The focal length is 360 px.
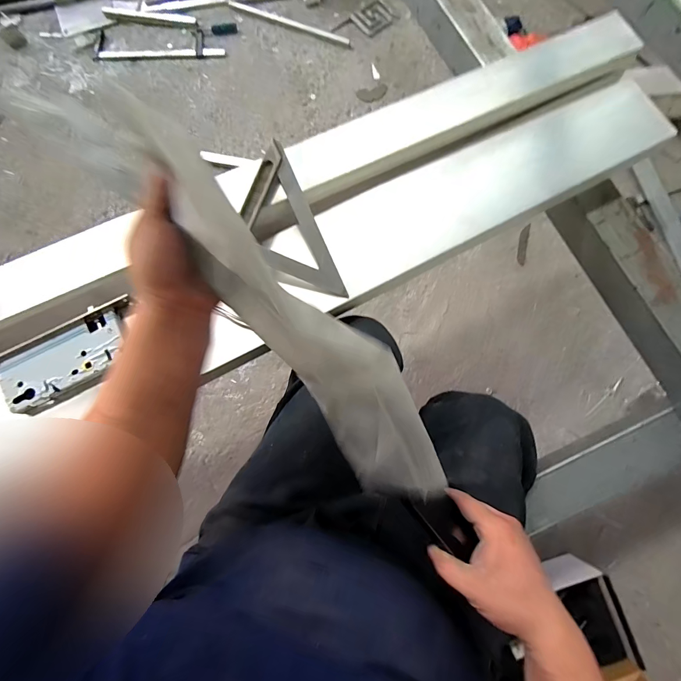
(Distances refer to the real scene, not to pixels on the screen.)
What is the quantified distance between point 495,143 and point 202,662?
28.79 inches

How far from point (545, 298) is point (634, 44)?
22.54 inches

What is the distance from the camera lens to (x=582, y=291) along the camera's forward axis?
1.03m

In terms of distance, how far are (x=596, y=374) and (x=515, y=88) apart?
76.2cm

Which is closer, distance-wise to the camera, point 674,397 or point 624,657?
point 674,397

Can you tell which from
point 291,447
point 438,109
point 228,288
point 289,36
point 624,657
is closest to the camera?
point 228,288

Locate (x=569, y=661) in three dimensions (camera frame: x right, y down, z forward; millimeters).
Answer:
(189, 265, 278)

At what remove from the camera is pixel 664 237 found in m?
1.08

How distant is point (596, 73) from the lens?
1.970 ft

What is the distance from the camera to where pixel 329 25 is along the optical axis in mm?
1340

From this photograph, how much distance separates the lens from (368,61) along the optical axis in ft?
4.18

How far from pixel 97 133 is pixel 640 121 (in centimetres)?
81.0

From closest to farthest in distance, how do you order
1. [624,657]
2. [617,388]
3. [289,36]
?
[624,657] → [617,388] → [289,36]

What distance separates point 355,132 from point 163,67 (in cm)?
116.5

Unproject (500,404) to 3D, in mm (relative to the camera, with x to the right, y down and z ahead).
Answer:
(259, 105, 563)

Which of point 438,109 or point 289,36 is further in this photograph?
point 289,36

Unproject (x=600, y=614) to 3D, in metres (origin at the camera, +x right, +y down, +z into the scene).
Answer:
(0.555, 0.586, 0.723)

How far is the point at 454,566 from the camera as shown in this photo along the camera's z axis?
33.2 centimetres

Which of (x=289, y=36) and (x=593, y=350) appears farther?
(x=289, y=36)

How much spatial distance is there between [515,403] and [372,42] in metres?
1.33

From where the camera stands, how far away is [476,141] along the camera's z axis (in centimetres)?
59.5

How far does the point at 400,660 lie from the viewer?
266mm

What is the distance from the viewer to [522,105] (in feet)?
1.94
